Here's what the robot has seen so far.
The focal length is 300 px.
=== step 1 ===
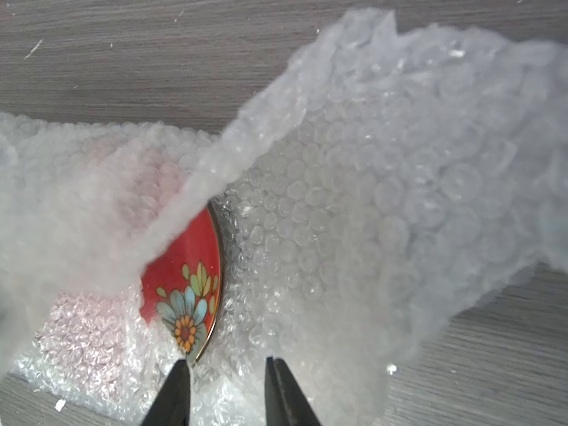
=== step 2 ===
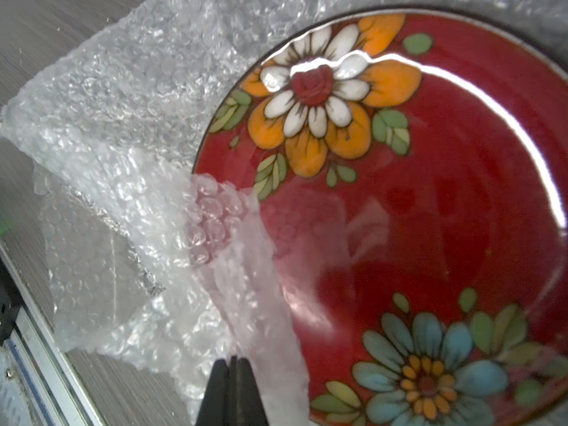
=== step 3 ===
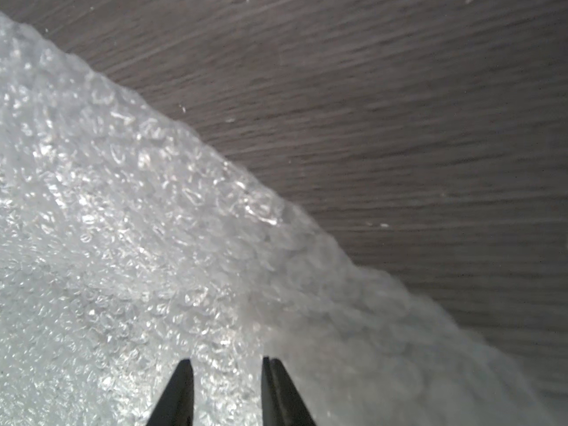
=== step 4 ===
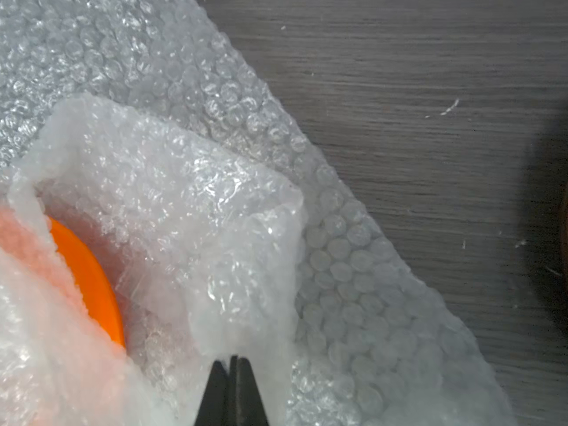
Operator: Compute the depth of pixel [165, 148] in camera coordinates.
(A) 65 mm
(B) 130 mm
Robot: (B)
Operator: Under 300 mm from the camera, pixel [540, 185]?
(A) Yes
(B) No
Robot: (A)
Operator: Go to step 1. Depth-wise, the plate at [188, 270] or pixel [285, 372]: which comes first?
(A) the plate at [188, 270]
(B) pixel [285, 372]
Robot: (B)
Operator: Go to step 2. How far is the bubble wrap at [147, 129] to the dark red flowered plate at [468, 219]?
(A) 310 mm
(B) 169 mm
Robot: (B)
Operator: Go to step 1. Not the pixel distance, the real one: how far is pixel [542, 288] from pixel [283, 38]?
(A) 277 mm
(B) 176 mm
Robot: (B)
